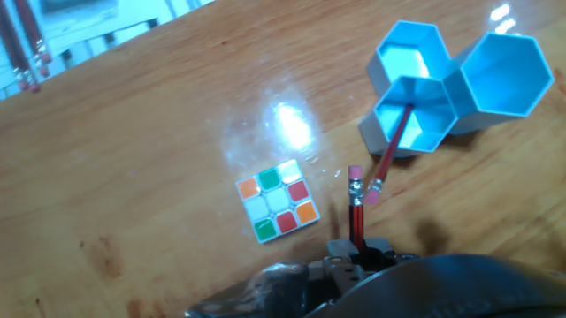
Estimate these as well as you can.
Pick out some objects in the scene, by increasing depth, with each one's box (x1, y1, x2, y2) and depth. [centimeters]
rubik's cube: [236, 159, 320, 243]; 32.7 cm
blue hexagonal pencil holder: [444, 32, 554, 134]; 33.1 cm
blue hexagonal pencil holder: [359, 76, 457, 157]; 36.0 cm
blue hexagonal pencil holder: [367, 21, 450, 96]; 38.7 cm

